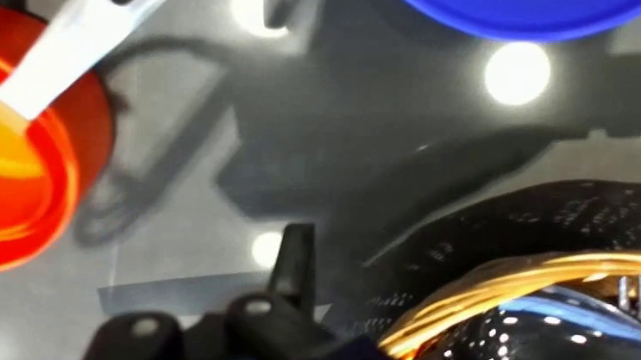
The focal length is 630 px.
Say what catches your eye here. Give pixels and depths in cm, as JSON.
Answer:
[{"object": "glossy black spoon", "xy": [551, 344], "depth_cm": 27.0}]

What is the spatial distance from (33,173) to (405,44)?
151mm

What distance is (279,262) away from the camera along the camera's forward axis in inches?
5.44

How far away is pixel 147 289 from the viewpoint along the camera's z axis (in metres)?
0.302

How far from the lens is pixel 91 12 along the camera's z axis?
200mm

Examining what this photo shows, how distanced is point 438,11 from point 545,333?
0.153 meters

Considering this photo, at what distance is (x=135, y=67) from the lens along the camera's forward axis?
25.3 cm

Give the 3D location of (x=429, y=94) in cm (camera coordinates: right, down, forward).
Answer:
(4.4, -3.5, 25.4)

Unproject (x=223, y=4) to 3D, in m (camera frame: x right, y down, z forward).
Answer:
(-0.036, -0.066, 0.241)

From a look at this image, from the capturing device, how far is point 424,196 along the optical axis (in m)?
0.276

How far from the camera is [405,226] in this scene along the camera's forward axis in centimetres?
28.4

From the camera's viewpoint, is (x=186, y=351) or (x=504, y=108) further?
(x=504, y=108)

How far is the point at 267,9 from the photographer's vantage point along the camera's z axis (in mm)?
241

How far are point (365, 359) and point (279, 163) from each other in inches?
7.16

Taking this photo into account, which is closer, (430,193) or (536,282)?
(536,282)

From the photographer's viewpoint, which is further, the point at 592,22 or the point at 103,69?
the point at 103,69

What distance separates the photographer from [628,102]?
25.3 centimetres

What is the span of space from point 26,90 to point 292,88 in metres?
0.094
